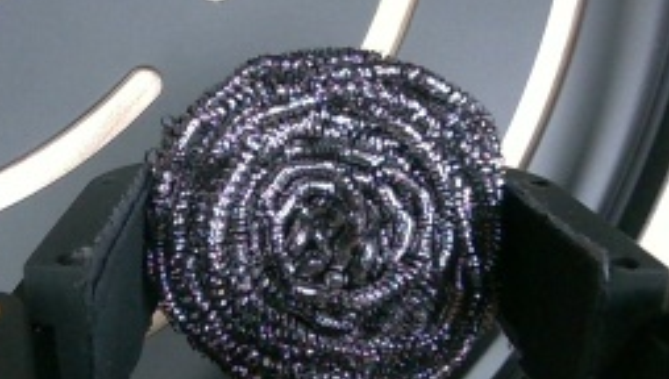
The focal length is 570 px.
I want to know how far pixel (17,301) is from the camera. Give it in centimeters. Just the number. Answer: 6.5
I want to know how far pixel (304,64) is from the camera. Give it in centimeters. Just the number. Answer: 8.6
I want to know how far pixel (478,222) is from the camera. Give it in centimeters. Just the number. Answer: 9.1
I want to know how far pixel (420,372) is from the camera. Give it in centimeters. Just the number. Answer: 9.0
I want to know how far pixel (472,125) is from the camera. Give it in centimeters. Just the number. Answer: 9.0
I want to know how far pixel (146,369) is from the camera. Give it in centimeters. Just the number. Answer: 12.6
